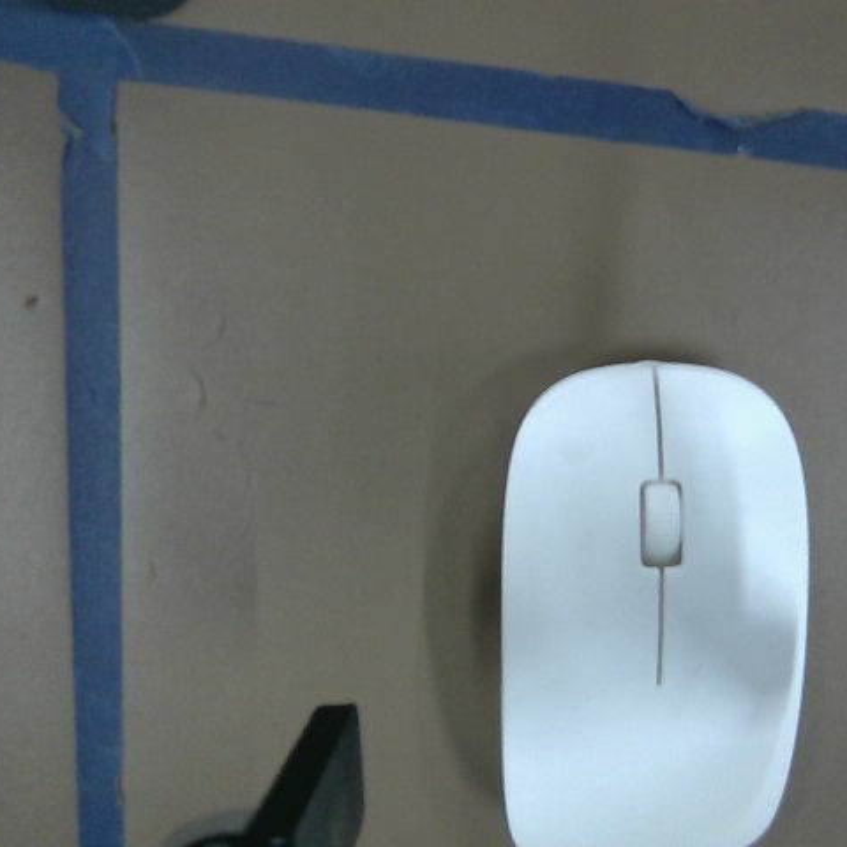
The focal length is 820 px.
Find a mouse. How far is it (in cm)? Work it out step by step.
Position in the image: (655, 569)
Edges: (502, 604), (807, 604)
Size in the image = 807 − 502 = 305 px
Real size ≈ 5.8 cm
Depth = focal length × real size ÷ size in the image = 820 × 5.8 ÷ 305 = 15.6 cm
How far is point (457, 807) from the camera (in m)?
0.187
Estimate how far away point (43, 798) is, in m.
0.179
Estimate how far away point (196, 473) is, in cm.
16.2
